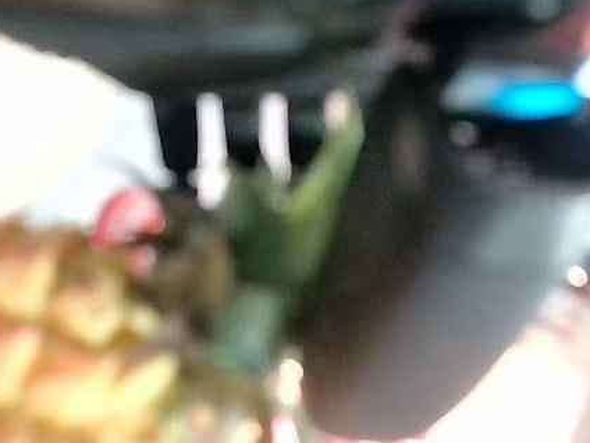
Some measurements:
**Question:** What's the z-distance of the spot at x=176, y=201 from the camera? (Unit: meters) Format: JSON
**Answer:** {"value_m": 0.103}

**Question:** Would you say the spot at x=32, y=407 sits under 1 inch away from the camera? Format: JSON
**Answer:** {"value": false}

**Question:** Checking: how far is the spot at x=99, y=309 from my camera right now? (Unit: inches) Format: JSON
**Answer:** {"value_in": 3.2}

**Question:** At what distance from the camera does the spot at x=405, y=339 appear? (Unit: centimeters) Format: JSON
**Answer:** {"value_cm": 6.3}

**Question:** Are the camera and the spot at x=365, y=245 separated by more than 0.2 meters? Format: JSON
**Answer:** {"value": false}

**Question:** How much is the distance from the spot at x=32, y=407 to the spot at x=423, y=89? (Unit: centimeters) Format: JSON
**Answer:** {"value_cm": 8.1}

